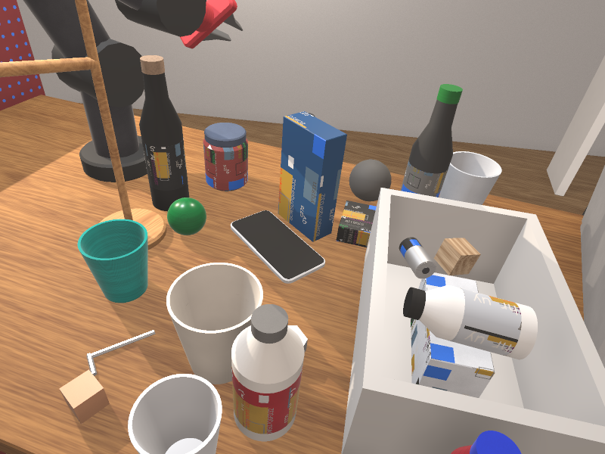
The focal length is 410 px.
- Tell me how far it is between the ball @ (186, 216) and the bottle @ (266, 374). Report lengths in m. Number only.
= 0.319
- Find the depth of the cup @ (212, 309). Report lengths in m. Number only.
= 0.459
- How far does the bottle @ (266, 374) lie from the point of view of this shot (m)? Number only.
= 0.331
